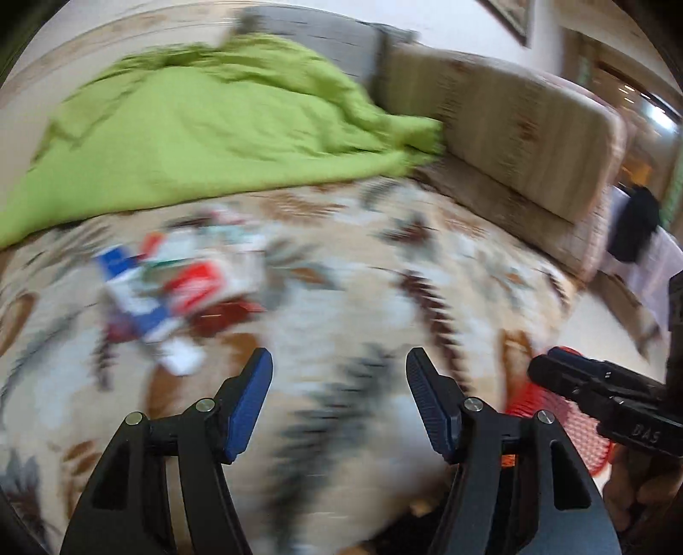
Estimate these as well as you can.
The real-world distance between pixel <450, 296> and pixel <317, 375> is approximately 216 millimeters.
The range from the camera to pixel <317, 375> is 229 millimeters.
Measured from the camera, pixel <543, 144> is 408 millimeters away.
The distance from the camera to pixel <275, 349> is 245 millimeters.
The image puts pixel <450, 296> at a depth of 339 millimeters.
Between pixel <423, 437> and pixel <422, 200>, the greater distance from the camera belongs to pixel <422, 200>.
In the real scene, pixel <224, 124> and pixel <423, 437> are separated by 673 millimeters, point to point.
Pixel <224, 124> sits 480 millimeters from the camera.
